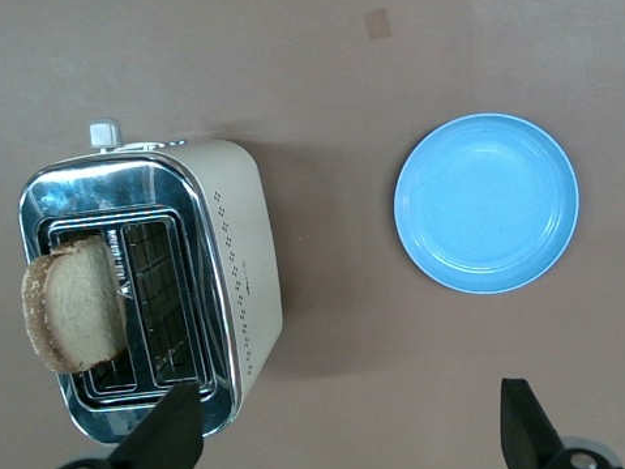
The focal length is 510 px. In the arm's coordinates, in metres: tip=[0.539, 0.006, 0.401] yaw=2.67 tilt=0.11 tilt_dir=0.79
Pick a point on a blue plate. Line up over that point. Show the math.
Blue plate: at (487, 203)
Where the gripper would land: (388, 184)
Gap right in the picture ≈ 0.109 m
Gap up in the picture ≈ -0.022 m
Picture right, in the arm's axes = (cos(yaw), sin(yaw)) = (cos(2.67), sin(2.67)) = (-0.891, 0.454)
Picture up, in the arm's axes = (-sin(yaw), cos(yaw)) = (-0.454, -0.891)
Move = gap right · picture right + gap up · picture up = 0.109 · (-0.891, 0.454) + (-0.022) · (-0.454, -0.891) = (-0.087, 0.069) m
Target = tip + move = (0.539, 0.006) + (-0.087, 0.069) = (0.452, 0.075) m
Distance to move = √((-0.087)² + 0.069²) = 0.111 m
Lined up before moving (within 0.02 m)? 0.111 ≥ 0.02, so no
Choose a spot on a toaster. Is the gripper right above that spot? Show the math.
Toaster: at (240, 258)
Where the gripper would land: (388, 184)
Gap right in the picture ≈ -0.128 m
Gap up in the picture ≈ -0.042 m
Picture right, in the arm's axes = (cos(yaw), sin(yaw)) = (cos(2.67), sin(2.67)) = (-0.891, 0.454)
Picture up, in the arm's axes = (-sin(yaw), cos(yaw)) = (-0.454, -0.891)
Move = gap right · picture right + gap up · picture up = -0.128 · (-0.891, 0.454) + (-0.042) · (-0.454, -0.891) = (0.133, -0.021) m
Target = tip + move = (0.539, 0.006) + (0.133, -0.021) = (0.672, -0.015) m
Distance to move = √(0.133² + (-0.021)²) = 0.135 m
Lined up (within 0.02 m)? 0.135 ≥ 0.02, so no
